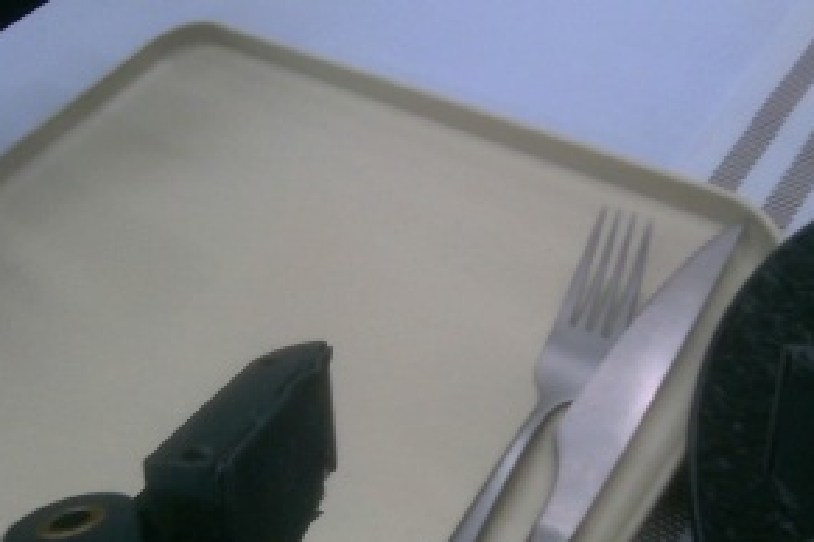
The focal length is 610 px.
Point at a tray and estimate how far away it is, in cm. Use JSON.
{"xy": [258, 202], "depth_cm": 27.8}
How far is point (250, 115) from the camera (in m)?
0.317
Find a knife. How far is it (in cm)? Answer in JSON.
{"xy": [605, 417], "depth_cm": 18.4}
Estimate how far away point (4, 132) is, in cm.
35.4
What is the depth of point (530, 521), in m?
0.175
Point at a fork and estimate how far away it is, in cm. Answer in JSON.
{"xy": [600, 303], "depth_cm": 21.1}
